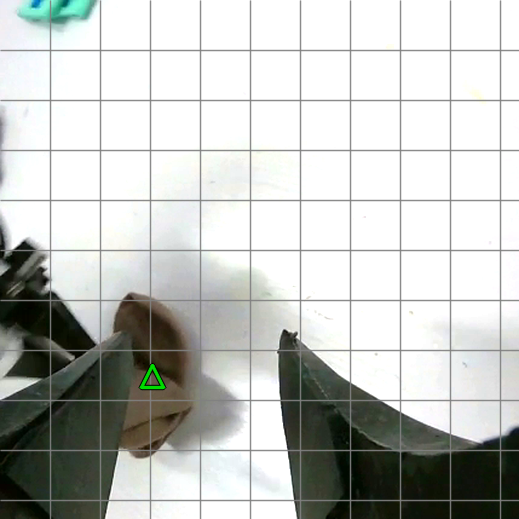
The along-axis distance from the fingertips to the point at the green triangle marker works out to 7.3 centimeters.
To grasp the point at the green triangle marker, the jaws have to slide left.
